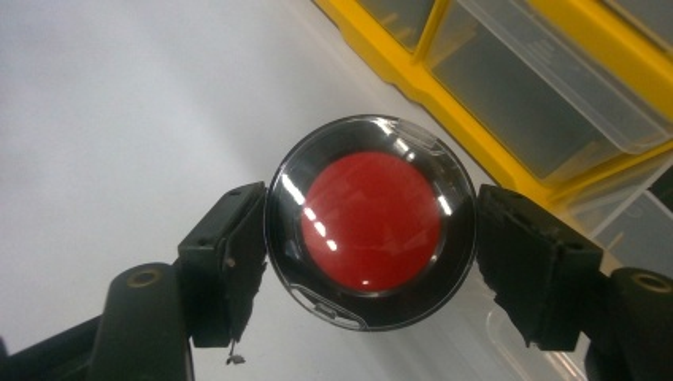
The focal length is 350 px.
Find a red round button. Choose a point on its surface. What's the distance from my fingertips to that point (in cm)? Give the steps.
Where the fingertips would meet: at (363, 210), depth ≈ 11.2 cm
Red round button: at (370, 221), depth ≈ 8.3 cm
Ahead = object depth - fingertip depth = 8.3 - 11.2 = -2.9 cm
Right of the fingertips ≈ 0.0 cm
Down from the fingertips ≈ 0.1 cm
Distance = √(ahead² + right² + down²) = √((-2.9)² + 0.0² + 0.1²) = 2.9 cm
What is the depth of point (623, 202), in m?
0.135
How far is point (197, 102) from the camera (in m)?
0.241
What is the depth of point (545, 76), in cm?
15.2
